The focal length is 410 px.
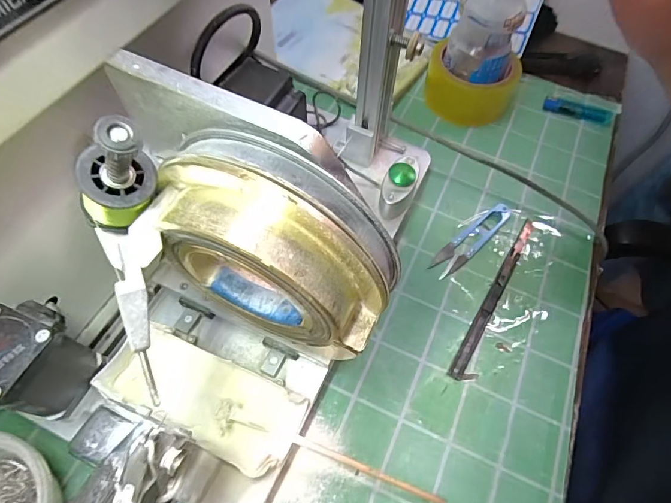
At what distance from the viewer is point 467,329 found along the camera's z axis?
1.109 ft

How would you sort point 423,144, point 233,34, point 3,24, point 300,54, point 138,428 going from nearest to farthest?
point 3,24 → point 138,428 → point 233,34 → point 423,144 → point 300,54

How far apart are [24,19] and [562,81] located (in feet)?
1.748

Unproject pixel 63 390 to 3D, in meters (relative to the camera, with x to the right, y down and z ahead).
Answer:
(-0.154, 0.079, 0.246)

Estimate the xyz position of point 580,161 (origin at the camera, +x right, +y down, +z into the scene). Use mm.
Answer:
(270, -99, 431)

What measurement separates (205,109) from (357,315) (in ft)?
0.364

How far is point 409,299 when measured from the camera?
1.152 ft

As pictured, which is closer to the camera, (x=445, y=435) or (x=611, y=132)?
(x=445, y=435)

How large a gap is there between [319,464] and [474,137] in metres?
0.362

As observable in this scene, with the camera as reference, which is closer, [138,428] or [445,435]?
[138,428]

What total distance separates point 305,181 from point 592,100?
0.478 m

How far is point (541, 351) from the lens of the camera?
329mm

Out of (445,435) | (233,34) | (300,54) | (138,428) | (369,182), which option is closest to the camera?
(138,428)

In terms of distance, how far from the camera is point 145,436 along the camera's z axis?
162mm

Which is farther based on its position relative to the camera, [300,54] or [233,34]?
[300,54]

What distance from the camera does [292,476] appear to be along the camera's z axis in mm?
286

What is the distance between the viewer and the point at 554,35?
0.535 meters

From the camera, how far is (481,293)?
35.5cm

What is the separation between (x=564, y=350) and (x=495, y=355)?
0.197ft

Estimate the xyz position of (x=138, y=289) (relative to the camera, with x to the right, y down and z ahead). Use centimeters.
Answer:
(-7.6, 1.5, 16.7)

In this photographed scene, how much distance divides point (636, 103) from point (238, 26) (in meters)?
0.601

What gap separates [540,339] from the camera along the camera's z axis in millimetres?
335

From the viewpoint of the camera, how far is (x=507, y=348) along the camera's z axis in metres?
0.331
